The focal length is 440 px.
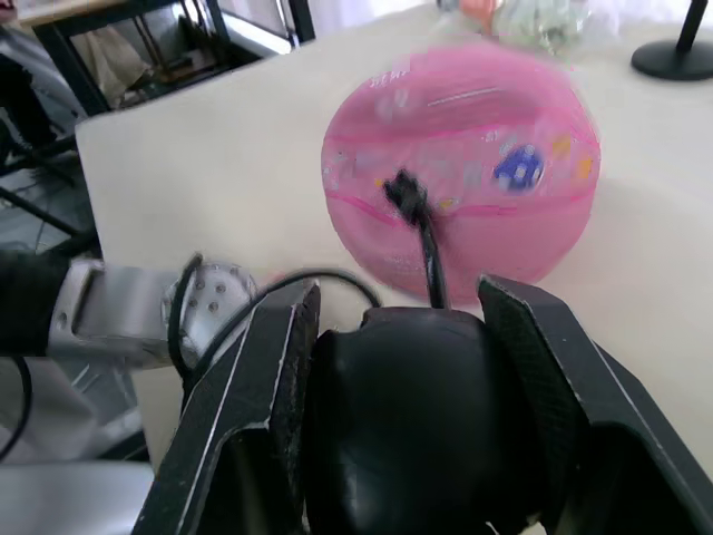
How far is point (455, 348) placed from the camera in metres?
0.08

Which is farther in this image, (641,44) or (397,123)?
(641,44)

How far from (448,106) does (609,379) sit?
20.0cm

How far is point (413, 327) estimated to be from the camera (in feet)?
0.26

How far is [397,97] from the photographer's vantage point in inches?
9.60

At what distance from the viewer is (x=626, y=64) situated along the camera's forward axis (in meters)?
0.55

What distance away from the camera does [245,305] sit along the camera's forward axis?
24.6 centimetres

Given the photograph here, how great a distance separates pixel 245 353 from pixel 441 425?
0.03 meters

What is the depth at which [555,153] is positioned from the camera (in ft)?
0.76

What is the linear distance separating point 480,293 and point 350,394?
41 millimetres

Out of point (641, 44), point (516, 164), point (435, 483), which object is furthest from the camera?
point (641, 44)

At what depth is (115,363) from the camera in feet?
0.87

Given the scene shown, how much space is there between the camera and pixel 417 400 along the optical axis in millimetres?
69

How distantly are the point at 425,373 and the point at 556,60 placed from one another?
638mm

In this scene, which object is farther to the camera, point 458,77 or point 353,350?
point 458,77

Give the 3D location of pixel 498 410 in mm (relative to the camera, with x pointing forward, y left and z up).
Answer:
(69, -22, -23)

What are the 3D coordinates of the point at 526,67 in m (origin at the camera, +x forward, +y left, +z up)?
(0.248, -0.095, 0.113)

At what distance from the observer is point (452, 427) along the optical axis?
0.07 m

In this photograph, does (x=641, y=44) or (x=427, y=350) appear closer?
(x=427, y=350)

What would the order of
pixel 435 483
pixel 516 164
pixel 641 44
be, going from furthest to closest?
pixel 641 44, pixel 516 164, pixel 435 483

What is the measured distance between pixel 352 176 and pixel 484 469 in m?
0.22

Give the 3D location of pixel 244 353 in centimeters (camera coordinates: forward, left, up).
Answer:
(6.7, 1.8, -1.4)
